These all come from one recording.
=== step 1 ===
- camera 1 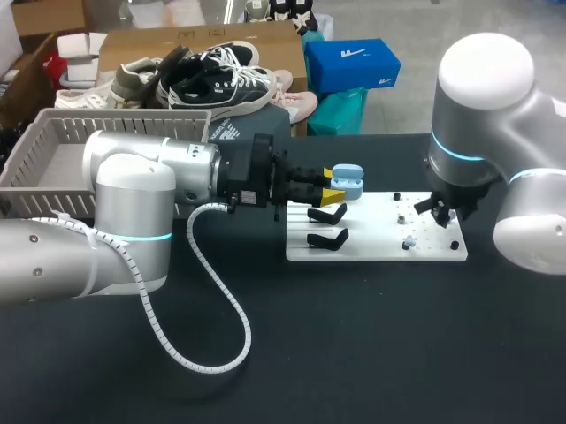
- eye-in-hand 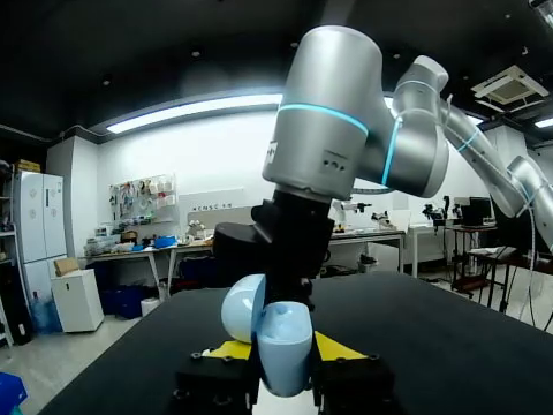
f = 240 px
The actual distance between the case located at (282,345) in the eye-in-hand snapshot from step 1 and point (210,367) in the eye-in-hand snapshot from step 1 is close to 1.2 inches.
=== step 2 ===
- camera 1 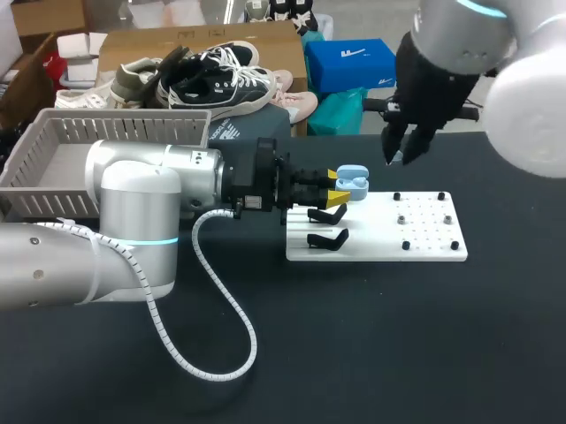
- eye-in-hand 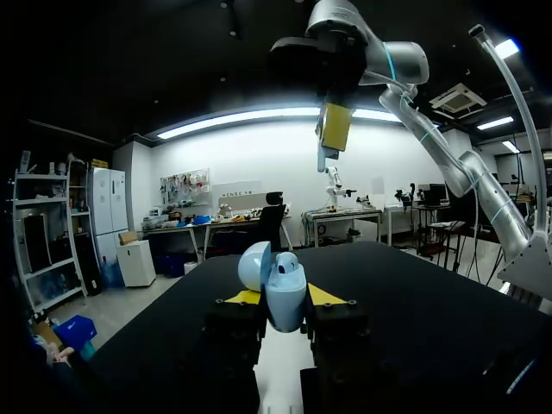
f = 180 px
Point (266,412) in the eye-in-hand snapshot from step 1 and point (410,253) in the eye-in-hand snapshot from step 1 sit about 129.4 inches from each other.
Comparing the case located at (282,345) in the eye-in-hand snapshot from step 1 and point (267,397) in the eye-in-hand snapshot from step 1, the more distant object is point (267,397) in the eye-in-hand snapshot from step 1.
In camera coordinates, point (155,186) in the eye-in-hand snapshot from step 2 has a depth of 118.9 inches.
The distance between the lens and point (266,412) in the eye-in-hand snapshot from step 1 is 6.6 inches.
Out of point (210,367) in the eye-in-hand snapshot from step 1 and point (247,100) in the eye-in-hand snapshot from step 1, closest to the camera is point (210,367) in the eye-in-hand snapshot from step 1.
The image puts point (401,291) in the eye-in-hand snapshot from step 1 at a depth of 19.6 inches.
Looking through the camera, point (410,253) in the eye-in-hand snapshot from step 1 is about 113.4 inches away.
